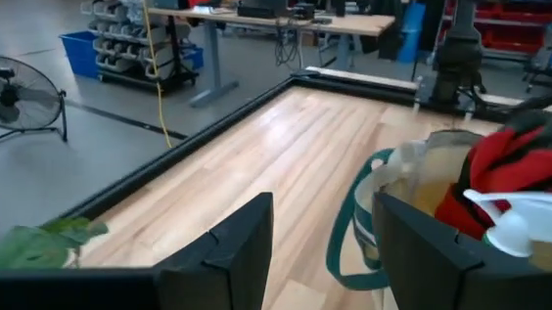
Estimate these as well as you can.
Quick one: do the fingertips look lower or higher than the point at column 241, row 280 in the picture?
higher
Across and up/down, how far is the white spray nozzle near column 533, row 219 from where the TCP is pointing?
135 millimetres right / 48 millimetres down
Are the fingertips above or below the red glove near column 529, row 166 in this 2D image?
below
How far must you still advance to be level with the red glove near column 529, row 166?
88 millimetres
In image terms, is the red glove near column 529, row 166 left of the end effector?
no
